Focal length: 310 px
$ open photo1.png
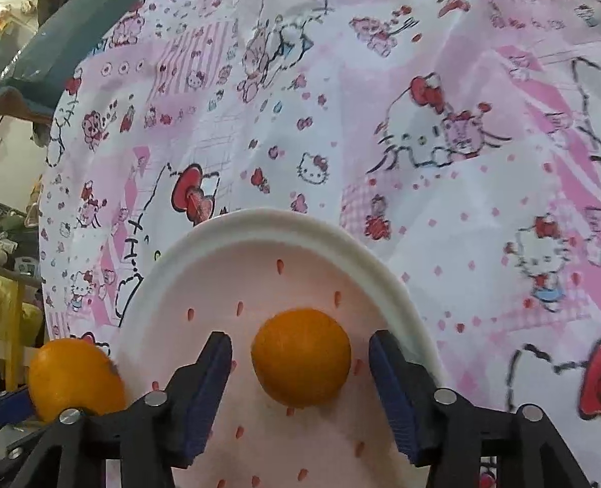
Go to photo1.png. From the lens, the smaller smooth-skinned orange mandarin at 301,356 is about 11.5 centimetres away.
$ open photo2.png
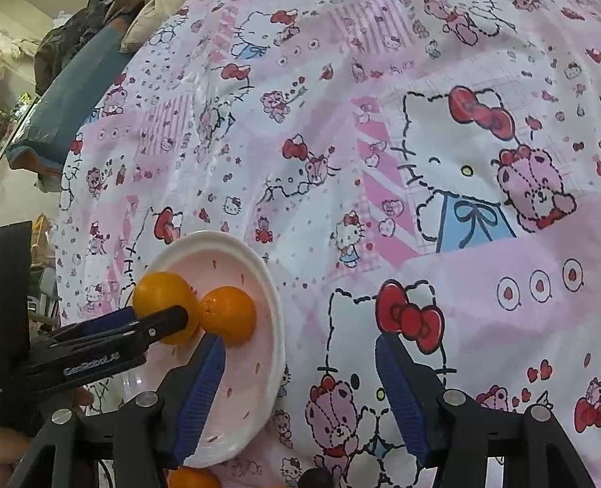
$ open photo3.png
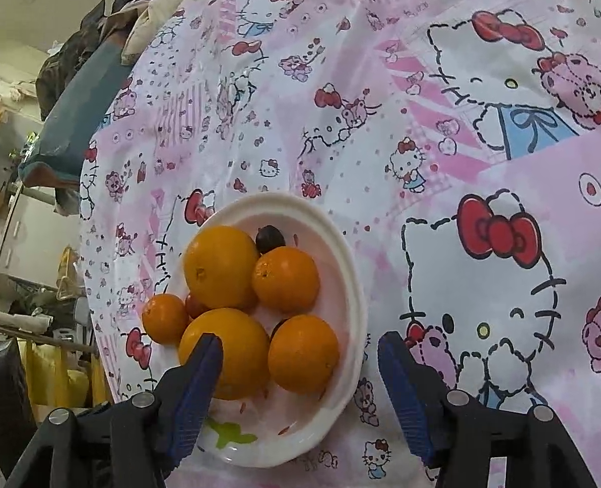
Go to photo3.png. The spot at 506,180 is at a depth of 13.0 centimetres.
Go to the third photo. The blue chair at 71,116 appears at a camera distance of 40.9 centimetres.
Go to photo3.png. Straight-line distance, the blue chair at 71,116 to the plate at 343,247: 54.3 centimetres.
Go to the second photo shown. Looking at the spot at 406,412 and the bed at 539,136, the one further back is the bed at 539,136.
